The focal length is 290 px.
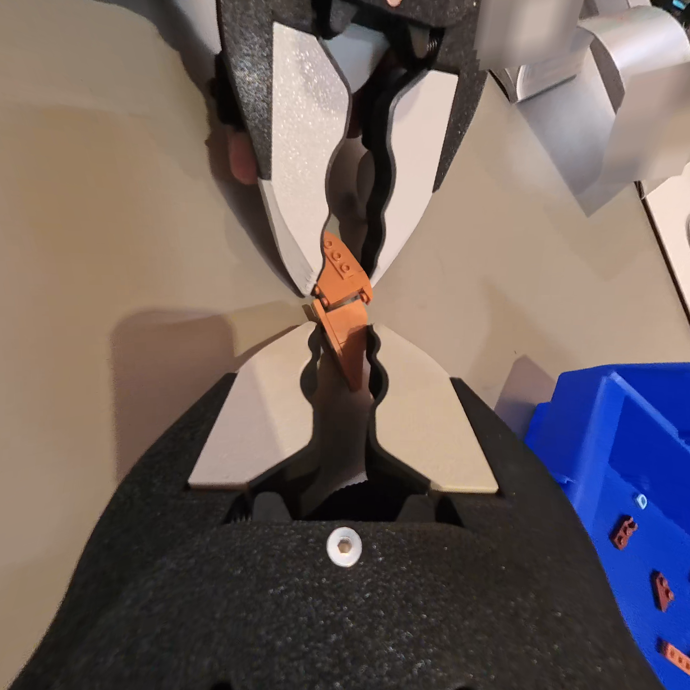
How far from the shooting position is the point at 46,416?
0.111 meters

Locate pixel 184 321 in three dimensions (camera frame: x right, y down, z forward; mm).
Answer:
(-74, -11, 133)

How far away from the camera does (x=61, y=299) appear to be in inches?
4.73

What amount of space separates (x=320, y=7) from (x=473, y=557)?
15.2cm

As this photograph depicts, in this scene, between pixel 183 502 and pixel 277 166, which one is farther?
pixel 277 166

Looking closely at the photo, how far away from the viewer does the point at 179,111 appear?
153 mm

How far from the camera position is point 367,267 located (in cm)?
15.2

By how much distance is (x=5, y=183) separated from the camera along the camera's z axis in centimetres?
12.2

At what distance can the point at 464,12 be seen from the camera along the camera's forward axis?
0.096 metres

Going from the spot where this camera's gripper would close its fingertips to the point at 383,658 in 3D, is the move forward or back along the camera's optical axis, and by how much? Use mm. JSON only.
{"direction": "back", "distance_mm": 106}

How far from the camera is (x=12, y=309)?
0.114 meters

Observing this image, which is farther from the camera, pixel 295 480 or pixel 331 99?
pixel 331 99

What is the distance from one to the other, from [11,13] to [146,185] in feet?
0.323

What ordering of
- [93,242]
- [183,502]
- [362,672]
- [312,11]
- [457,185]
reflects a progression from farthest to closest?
[457,185] > [93,242] > [312,11] > [183,502] > [362,672]

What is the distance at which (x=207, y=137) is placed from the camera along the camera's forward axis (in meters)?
0.155

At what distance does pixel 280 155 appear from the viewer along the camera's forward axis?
0.103m

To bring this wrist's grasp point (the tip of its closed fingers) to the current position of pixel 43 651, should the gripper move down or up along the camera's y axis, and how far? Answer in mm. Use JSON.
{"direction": "down", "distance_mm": 52}

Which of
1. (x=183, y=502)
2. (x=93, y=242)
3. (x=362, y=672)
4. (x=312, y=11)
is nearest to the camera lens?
(x=362, y=672)

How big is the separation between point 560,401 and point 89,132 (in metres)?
0.270

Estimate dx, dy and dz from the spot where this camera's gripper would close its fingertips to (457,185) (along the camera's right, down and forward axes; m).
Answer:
(0.082, -0.106, 0.065)

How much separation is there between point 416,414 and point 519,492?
0.029 meters

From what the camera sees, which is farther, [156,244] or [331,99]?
[156,244]

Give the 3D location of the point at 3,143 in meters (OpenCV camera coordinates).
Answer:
(-0.147, -0.086, 0.124)

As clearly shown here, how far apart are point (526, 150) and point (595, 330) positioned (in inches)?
6.28

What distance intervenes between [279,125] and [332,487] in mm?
150

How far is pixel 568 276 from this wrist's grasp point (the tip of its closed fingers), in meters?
0.201

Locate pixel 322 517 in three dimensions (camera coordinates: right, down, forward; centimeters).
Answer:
(-1.1, 8.1, 13.5)
